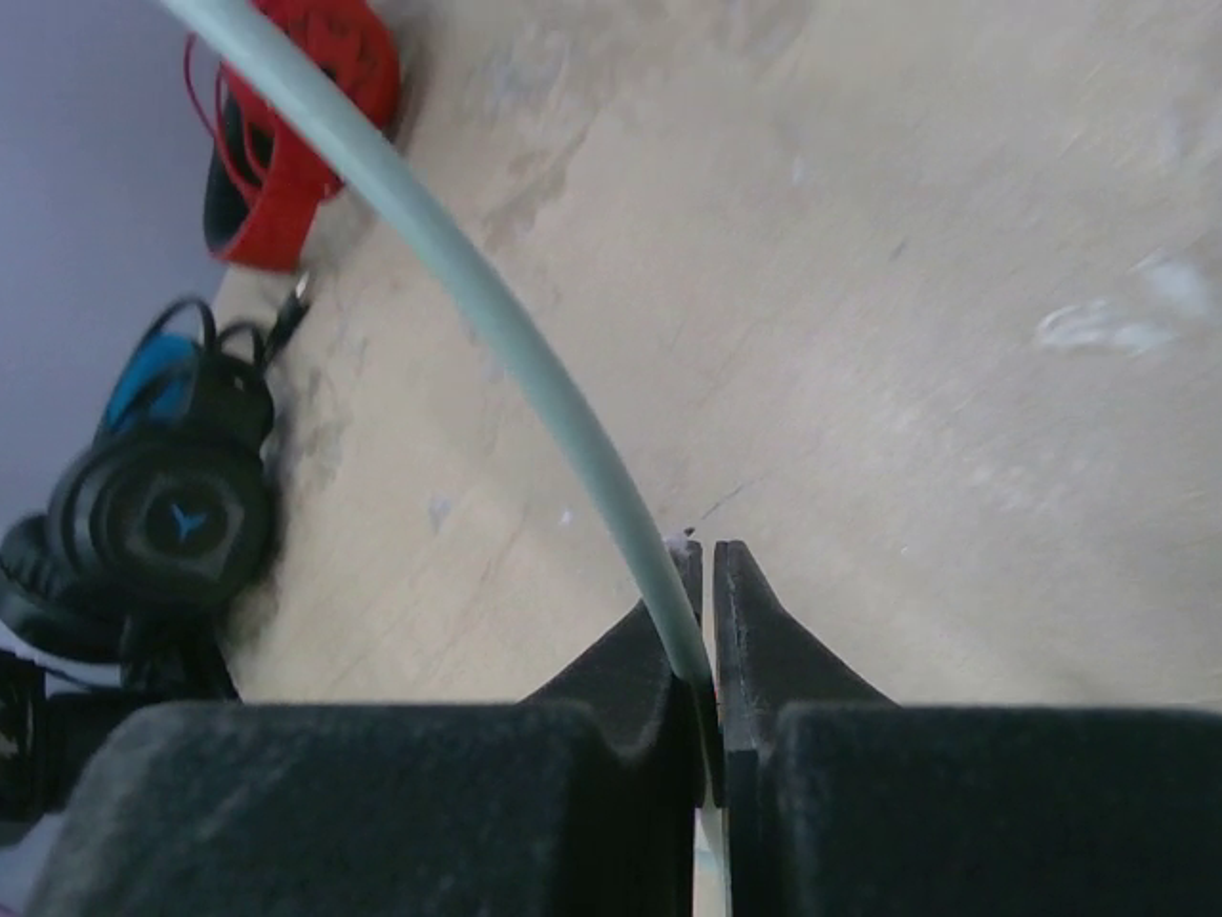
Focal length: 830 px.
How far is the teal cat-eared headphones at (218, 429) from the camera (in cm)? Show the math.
True span ≈ 22.7 cm
Edge pixels: (63, 656), (307, 300)
Apparent span = √((307 - 63)² + (656 - 300)²) = 432 px
Depth = focal length × true span / apparent span = 830 × 22.7 / 432 = 43.6 cm
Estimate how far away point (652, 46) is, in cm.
33.8
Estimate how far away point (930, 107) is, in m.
0.253
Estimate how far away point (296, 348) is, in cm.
48.7
